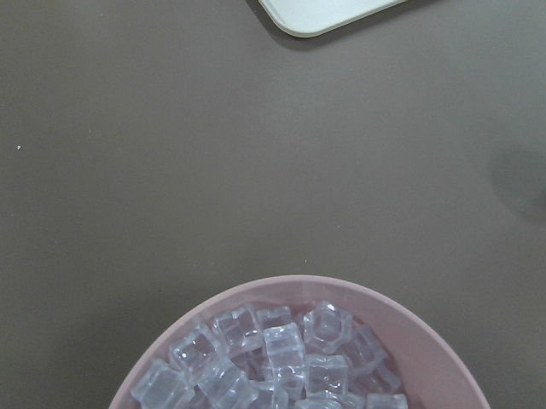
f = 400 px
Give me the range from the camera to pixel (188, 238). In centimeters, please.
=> Its depth is about 31.5 cm.
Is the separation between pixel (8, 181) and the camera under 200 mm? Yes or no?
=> no
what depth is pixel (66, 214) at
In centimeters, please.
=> I'd estimate 31.2 cm.
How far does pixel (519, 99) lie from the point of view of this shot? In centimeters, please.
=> The depth is 40.2 cm.
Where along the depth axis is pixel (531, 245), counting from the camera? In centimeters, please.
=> Depth: 34.3 cm.
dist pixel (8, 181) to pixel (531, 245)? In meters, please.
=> I get 0.440 m.
